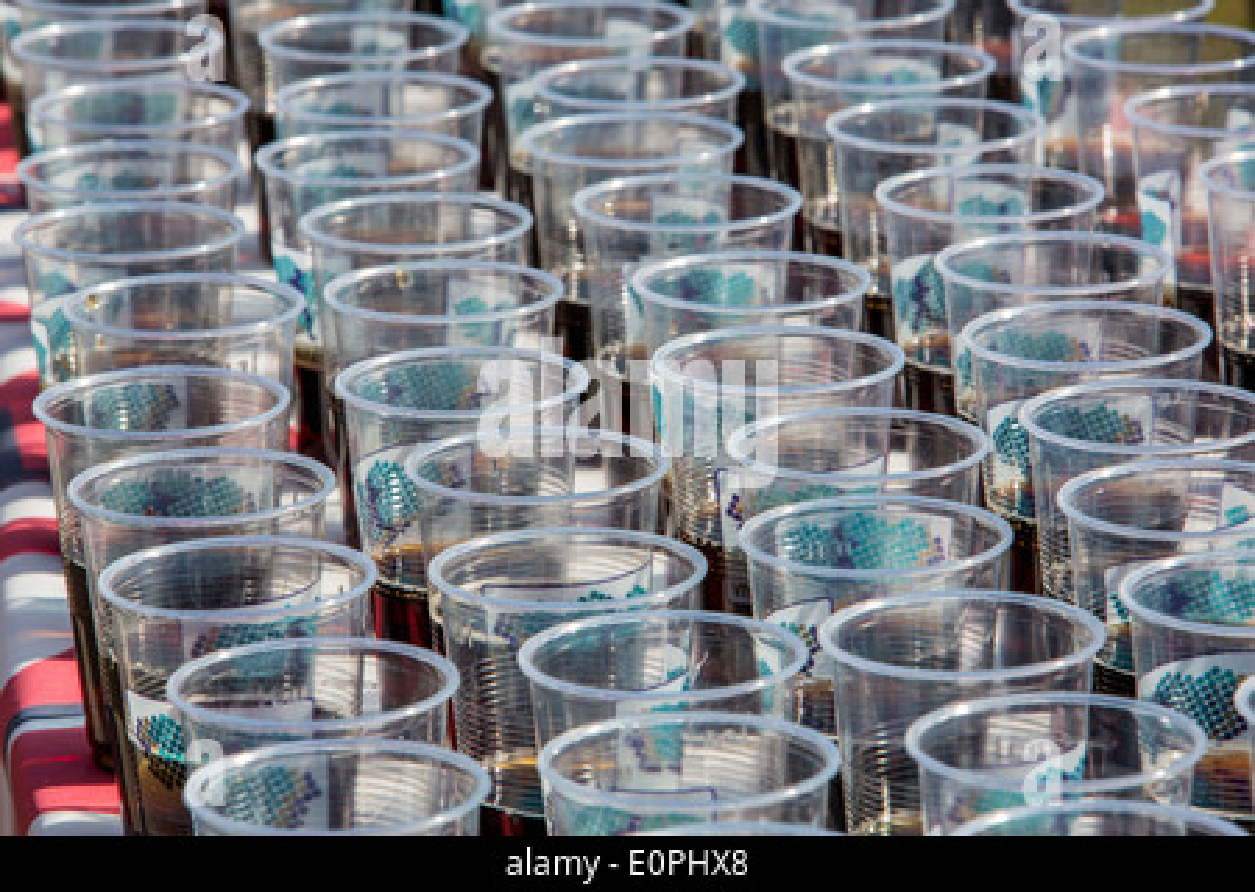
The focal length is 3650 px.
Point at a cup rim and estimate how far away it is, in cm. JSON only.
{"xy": [338, 745], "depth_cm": 87.5}
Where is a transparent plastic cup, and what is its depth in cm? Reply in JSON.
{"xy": [670, 767], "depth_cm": 87.5}
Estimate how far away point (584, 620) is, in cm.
92.1
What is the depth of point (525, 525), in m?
1.005
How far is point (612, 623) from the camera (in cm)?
92.2
